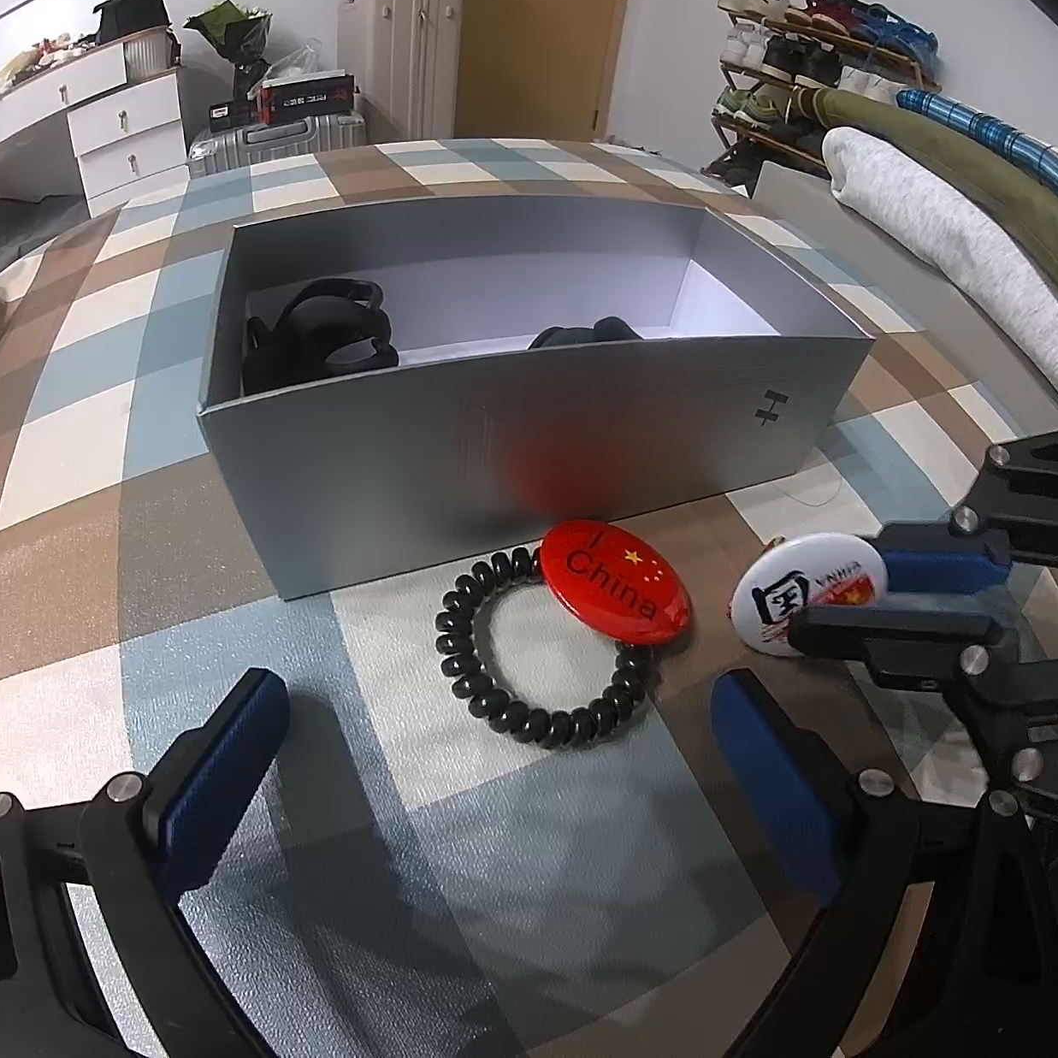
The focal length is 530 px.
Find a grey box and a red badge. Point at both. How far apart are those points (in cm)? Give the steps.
Grey box: pixel (453, 453), depth ~ 10.9 cm
Red badge: pixel (605, 573), depth ~ 12.8 cm
Difference across the image ~ 4.5 cm
Depth difference = 12.8 - 10.9 = 1.9 cm
Distance = sqrt(difference across the image**2 + depth difference**2) = sqrt(4.5**2 + 1.9**2) = 4.9 cm
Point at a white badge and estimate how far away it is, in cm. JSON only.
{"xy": [819, 569], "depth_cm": 10.8}
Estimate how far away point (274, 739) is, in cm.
10.1
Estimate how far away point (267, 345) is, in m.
0.13
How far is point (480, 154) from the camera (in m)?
0.41
